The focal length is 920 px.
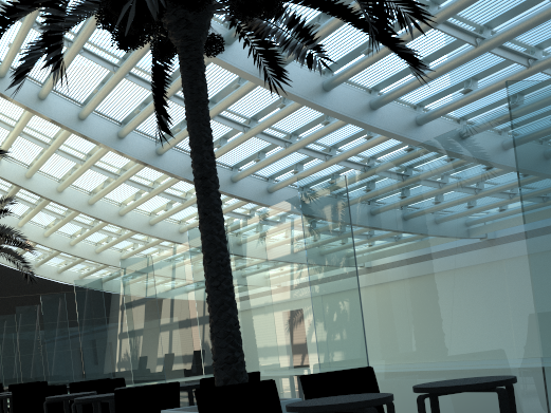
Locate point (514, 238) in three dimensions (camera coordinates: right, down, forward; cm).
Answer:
(170, 24, 674)

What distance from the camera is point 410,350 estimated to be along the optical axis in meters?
7.90

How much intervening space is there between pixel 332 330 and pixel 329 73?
8579 mm

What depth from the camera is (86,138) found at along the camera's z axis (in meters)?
20.6

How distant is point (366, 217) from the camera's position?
333 inches

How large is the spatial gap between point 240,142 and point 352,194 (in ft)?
35.2

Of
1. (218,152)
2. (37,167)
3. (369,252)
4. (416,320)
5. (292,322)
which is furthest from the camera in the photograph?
(37,167)

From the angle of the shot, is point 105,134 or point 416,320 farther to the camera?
point 105,134

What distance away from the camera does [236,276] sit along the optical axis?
11052 mm

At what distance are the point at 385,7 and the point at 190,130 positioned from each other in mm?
2107

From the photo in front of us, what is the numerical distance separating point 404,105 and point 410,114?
0.33 metres

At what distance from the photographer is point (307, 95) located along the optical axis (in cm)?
1593

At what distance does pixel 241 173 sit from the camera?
69.7 ft

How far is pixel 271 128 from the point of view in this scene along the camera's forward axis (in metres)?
19.2

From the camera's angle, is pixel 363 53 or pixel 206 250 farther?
pixel 363 53

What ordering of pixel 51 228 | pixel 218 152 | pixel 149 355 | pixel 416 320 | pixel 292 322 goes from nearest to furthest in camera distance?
pixel 416 320 → pixel 292 322 → pixel 149 355 → pixel 218 152 → pixel 51 228

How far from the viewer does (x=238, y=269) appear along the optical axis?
11.0 meters

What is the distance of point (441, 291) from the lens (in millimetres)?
7500

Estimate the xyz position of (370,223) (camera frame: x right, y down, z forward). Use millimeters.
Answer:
(850, 160, 8401)

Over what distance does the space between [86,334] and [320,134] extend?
5910mm

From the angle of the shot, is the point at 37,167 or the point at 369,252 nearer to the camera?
the point at 369,252

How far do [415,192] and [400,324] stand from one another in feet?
3.81

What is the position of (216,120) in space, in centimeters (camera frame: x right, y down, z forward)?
(-119, -169, 1864)
